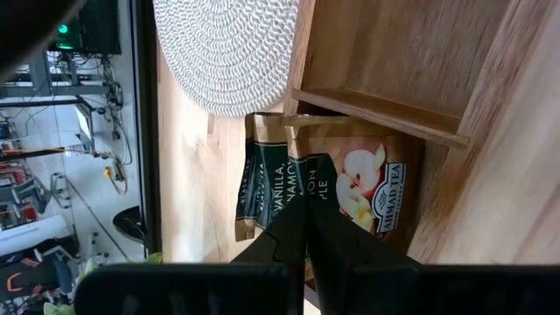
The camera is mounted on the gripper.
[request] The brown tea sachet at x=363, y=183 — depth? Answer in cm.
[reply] Roughly 11.8 centimetres.
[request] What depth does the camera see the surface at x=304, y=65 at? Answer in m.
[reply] I'd estimate 0.121 metres.
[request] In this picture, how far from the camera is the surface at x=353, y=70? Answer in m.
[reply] The surface at x=353, y=70 sits about 0.142 metres away.
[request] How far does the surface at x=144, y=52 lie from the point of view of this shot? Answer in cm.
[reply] 28.6 centimetres.
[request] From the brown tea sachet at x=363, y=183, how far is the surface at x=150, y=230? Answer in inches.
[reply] Roughly 13.2 inches in a straight line.
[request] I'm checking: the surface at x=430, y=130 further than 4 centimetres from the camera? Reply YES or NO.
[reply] YES
